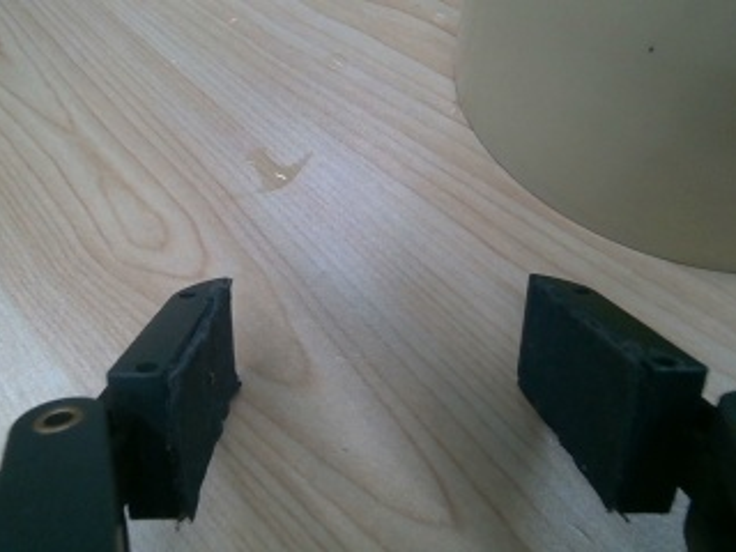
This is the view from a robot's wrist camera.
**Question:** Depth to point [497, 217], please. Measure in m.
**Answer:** 0.131 meters.

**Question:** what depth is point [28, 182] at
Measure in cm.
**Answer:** 12.9 centimeters.

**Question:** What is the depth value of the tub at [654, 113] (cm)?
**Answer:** 10.0 centimeters.

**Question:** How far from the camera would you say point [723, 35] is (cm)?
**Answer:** 8.5 centimeters.

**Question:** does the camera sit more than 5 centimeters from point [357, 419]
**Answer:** Yes.

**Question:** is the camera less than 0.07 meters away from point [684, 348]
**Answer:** No.

